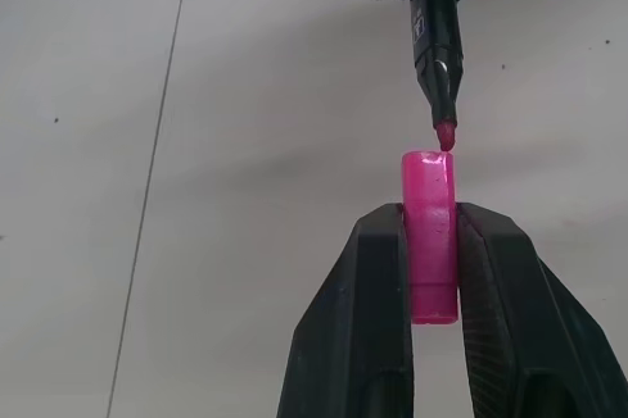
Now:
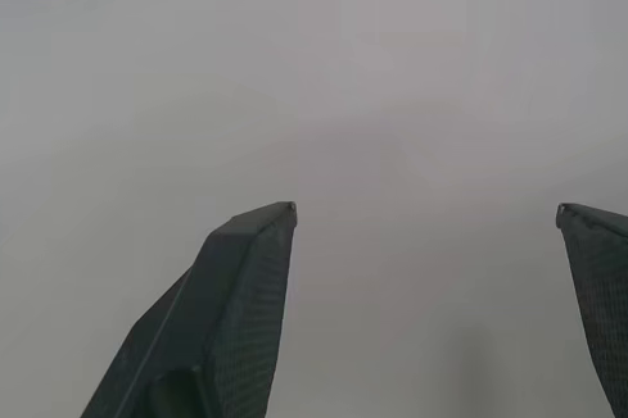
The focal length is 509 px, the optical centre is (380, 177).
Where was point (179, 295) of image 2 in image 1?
on the gripper
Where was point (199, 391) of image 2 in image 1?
on the gripper
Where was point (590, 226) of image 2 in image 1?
on the gripper
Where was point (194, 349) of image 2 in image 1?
on the gripper
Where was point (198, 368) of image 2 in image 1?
on the gripper
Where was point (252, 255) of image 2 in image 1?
on the gripper
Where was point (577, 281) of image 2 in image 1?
on the gripper
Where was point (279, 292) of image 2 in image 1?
on the gripper
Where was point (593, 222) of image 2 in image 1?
on the gripper
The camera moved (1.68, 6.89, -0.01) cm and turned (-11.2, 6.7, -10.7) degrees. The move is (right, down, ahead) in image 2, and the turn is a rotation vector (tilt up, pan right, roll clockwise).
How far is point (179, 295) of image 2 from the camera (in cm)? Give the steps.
In image 1: it moves with the camera, so can't triangulate
Depth ≈ 6.7 cm
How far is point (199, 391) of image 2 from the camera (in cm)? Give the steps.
In image 1: it moves with the camera, so can't triangulate
Depth ≈ 5.8 cm
